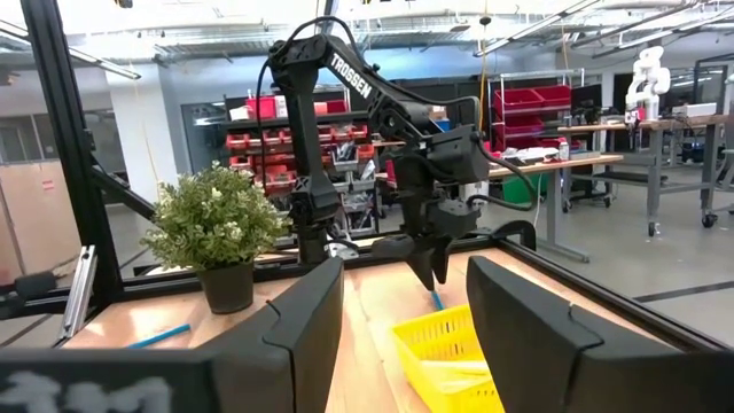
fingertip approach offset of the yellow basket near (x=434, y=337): 21.6 cm
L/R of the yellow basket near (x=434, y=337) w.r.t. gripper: right
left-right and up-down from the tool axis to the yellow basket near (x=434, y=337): 5.7 cm right / 20.6 cm down
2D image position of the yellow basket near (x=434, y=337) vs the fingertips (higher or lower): lower
